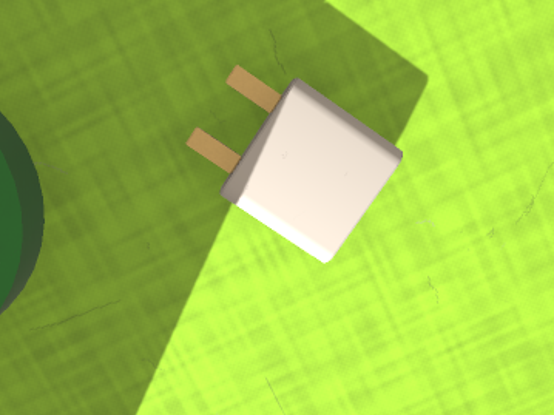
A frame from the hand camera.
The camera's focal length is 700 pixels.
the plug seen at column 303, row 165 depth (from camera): 21 centimetres
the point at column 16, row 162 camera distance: 21 centimetres
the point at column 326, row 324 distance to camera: 24 centimetres
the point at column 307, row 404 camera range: 24 centimetres
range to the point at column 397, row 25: 22 centimetres
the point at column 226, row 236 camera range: 23 centimetres
